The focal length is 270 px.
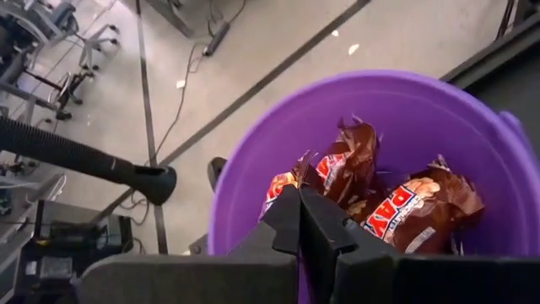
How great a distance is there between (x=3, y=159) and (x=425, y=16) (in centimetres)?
449.5

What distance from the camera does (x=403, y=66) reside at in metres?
1.19

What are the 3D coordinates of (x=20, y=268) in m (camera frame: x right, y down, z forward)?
(-1.241, 0.560, 1.336)

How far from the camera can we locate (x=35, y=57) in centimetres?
335.8

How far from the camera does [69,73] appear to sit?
345.4 cm

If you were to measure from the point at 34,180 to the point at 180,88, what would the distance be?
2402 millimetres

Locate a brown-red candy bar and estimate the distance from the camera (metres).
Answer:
[338,160], 0.132 metres

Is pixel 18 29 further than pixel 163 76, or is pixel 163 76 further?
pixel 18 29

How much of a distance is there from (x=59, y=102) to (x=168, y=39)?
1.88 metres

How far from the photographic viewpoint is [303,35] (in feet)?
5.29

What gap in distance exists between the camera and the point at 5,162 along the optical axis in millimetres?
3209

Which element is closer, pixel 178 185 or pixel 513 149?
pixel 513 149

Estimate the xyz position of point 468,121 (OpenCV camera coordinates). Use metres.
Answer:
(0.084, -0.014, 0.116)

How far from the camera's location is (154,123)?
85.58 inches

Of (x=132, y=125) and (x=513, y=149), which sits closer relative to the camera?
(x=513, y=149)

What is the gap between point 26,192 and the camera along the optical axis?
3.07 meters

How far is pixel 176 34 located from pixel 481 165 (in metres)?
2.85

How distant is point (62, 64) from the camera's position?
3689 mm
